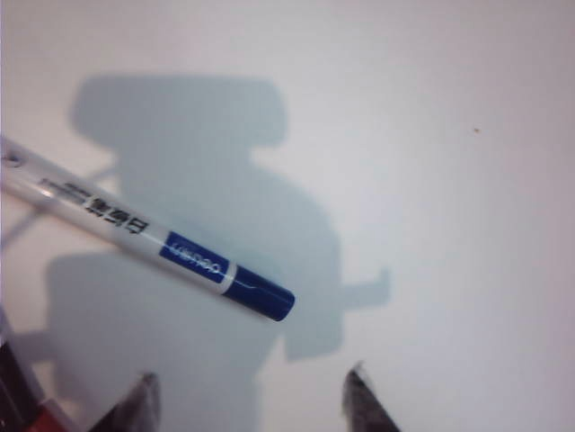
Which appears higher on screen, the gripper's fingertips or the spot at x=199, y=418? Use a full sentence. The gripper's fingertips are higher in the photo.
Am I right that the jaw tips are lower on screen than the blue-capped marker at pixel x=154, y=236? Yes.
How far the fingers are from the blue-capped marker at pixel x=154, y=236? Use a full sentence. The Euclidean distance from the gripper fingertips to the blue-capped marker at pixel x=154, y=236 is 3.3 inches.
